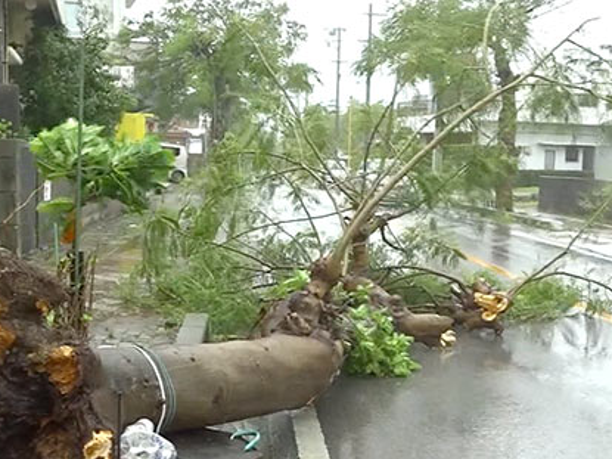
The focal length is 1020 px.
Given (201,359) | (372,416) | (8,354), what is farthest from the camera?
(372,416)

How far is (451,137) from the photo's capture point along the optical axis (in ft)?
31.7

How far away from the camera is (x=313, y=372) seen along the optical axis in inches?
237

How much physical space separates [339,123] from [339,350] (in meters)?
4.47

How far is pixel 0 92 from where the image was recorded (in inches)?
548

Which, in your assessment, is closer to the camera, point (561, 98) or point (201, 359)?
point (201, 359)

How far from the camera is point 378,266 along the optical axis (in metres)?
9.58

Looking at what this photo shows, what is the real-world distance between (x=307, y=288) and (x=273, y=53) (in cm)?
443

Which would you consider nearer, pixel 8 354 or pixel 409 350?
pixel 8 354

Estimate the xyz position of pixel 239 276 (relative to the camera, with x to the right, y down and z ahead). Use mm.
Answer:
(-567, 404, 8728)

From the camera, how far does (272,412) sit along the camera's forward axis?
574 cm

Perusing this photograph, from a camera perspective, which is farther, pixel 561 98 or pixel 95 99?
pixel 95 99

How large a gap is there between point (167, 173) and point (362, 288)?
7.95 feet

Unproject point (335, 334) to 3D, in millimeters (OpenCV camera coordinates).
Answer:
(198, 702, 6832)

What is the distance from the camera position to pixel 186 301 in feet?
28.4

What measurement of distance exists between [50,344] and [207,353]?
1.29m

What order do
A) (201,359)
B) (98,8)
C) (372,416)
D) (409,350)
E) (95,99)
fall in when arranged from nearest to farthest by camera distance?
(201,359) → (372,416) → (409,350) → (95,99) → (98,8)

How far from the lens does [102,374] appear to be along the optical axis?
454 cm

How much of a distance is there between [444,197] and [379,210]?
3.23 feet

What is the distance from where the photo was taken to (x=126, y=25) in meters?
28.7

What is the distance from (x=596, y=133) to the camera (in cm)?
1047

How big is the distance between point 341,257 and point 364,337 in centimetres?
61

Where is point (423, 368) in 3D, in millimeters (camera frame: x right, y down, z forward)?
(908, 1067, 7831)
